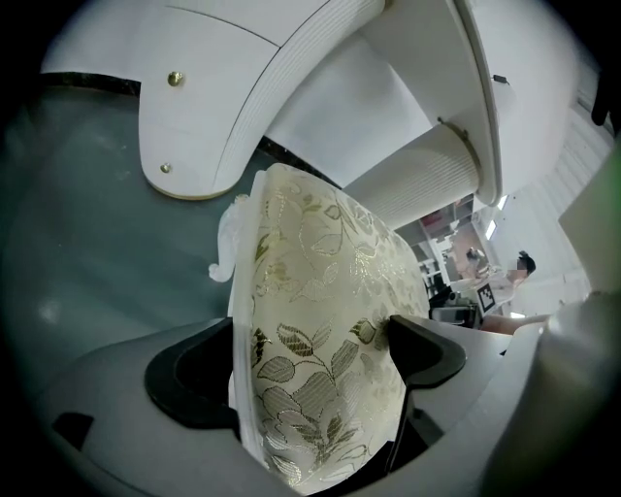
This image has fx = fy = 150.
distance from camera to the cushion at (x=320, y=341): 0.080 m.
